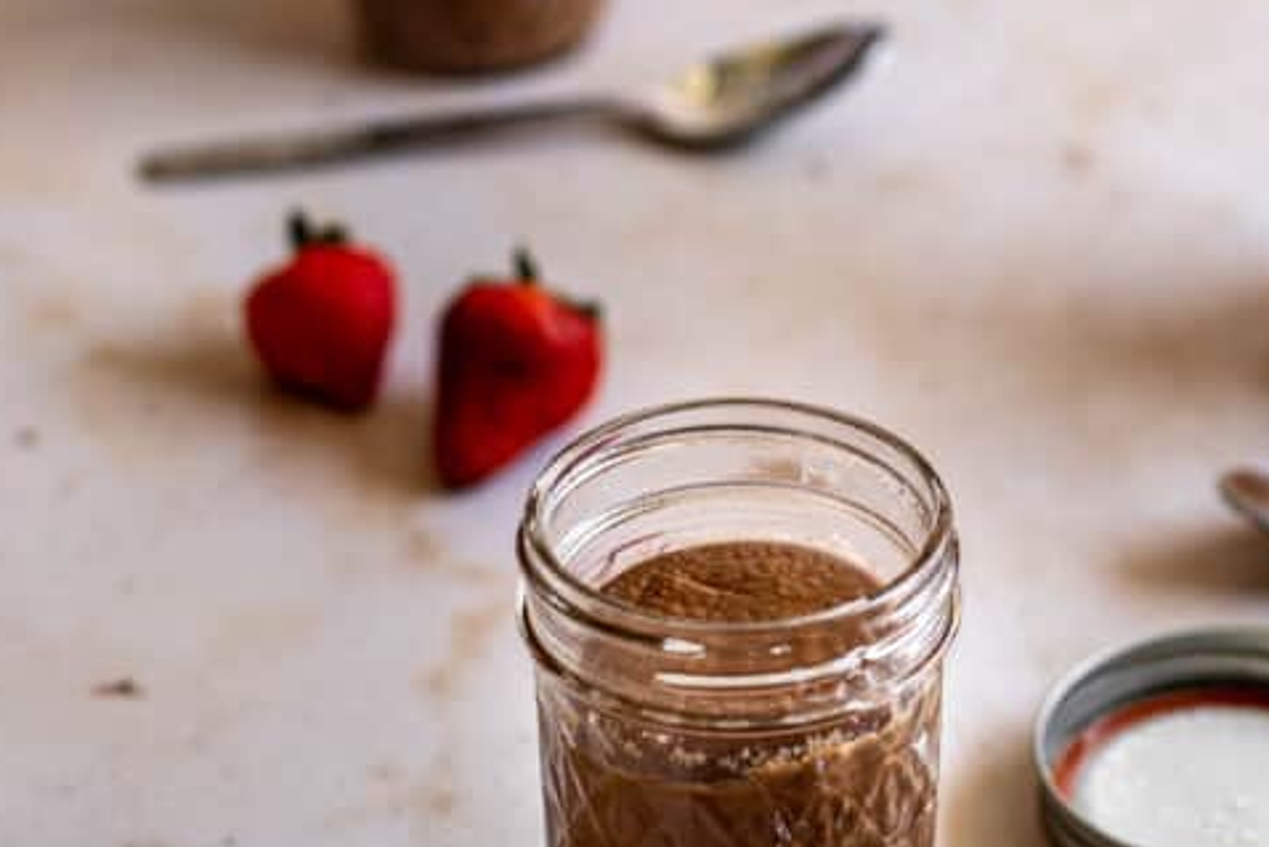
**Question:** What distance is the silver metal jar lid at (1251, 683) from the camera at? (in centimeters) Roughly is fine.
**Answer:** approx. 97 cm

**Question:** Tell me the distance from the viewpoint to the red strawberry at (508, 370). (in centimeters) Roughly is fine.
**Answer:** approx. 102 cm

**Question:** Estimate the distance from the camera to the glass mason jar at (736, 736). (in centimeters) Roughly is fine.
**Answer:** approx. 84 cm

